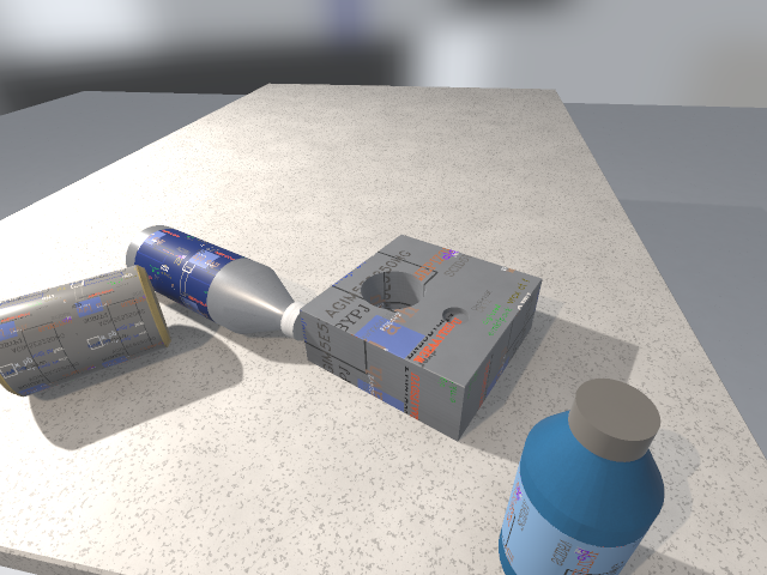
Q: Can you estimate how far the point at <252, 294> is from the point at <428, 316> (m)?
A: approx. 0.145 metres
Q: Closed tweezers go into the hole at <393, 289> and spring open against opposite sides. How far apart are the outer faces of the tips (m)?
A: approx. 0.053 metres
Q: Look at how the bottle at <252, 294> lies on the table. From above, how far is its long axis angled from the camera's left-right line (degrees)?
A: approx. 33°
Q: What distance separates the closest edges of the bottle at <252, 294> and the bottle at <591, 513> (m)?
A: approx. 0.195 metres
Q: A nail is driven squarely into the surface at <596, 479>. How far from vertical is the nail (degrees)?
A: approx. 59°
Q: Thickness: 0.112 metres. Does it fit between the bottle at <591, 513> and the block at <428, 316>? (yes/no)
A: no
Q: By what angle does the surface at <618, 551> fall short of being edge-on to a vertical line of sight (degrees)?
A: approx. 0°
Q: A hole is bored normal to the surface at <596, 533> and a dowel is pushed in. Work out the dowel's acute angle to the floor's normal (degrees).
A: approx. 88°
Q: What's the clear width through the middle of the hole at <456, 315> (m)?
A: approx. 0.021 metres
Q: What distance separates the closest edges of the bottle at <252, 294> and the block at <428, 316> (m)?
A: approx. 0.004 metres
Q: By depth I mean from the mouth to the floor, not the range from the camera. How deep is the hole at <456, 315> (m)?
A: approx. 0.005 metres
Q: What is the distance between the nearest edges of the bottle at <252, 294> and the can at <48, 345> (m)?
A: approx. 0.006 metres
